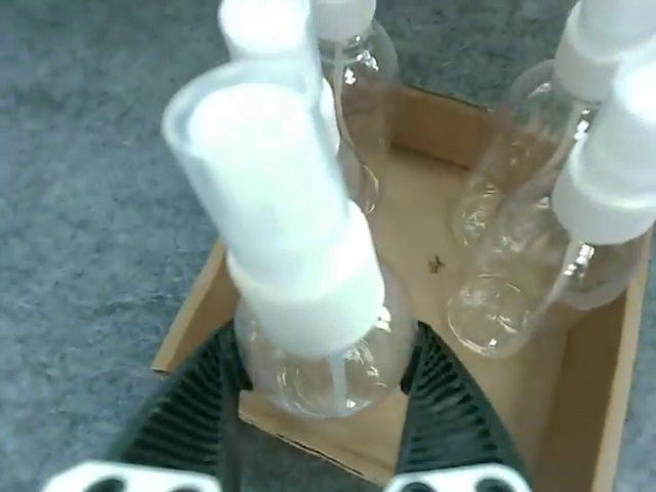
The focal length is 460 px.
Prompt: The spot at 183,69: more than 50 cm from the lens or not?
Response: no

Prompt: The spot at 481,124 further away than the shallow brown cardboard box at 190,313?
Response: yes

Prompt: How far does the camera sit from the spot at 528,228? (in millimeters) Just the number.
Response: 132

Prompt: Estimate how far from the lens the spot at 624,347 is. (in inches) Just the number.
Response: 6.4

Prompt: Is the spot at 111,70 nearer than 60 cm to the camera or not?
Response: yes

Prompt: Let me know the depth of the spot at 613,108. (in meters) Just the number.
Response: 0.085

